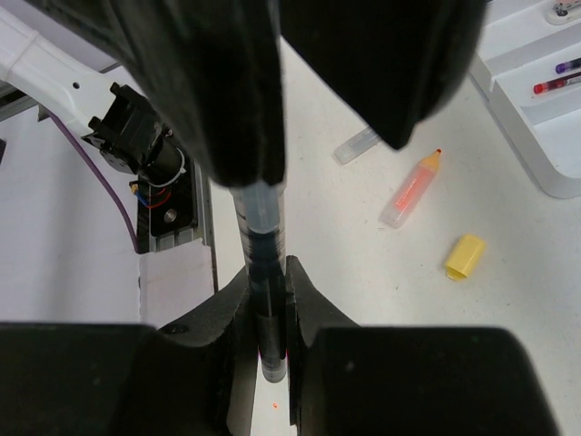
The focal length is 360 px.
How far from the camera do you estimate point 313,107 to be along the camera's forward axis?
49.0 centimetres

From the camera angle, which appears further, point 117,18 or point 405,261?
point 405,261

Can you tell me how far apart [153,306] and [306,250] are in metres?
0.209

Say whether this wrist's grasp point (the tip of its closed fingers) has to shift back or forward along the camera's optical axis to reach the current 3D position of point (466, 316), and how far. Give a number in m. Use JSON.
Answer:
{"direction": "forward", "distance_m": 0.183}

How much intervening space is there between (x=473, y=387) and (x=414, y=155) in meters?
0.412

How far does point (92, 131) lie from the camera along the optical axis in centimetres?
38.0

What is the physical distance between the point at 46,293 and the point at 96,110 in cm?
31.6

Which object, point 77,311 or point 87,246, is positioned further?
point 87,246

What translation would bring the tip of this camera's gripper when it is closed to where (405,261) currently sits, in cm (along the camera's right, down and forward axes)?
(12.6, 2.3, 22.0)

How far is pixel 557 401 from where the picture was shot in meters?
0.287

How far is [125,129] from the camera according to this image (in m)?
0.399

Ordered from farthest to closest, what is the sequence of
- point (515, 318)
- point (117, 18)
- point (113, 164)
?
point (113, 164) → point (515, 318) → point (117, 18)

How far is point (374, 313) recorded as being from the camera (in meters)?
0.360

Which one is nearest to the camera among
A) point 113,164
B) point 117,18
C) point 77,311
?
point 117,18

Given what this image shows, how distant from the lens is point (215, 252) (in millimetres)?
452

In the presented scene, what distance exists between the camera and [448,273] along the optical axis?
0.349 m

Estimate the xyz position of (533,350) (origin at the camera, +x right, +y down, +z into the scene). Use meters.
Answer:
(0.211, 0.110, 0.305)

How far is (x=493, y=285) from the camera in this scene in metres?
0.335

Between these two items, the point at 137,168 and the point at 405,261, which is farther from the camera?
the point at 137,168

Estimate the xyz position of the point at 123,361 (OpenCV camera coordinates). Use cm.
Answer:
(-1.6, 1.3, 3.3)

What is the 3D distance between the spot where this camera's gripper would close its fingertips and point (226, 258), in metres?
0.303

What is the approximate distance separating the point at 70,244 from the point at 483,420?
634mm

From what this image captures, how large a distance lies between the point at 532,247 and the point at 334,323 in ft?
1.111

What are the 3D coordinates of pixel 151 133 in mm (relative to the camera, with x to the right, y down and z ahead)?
(-167, -107, 422)

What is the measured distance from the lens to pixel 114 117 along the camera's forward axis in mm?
391

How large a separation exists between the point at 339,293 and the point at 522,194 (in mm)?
212

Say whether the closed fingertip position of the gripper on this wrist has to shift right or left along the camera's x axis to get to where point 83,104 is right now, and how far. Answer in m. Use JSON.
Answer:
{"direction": "left", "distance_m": 0.210}
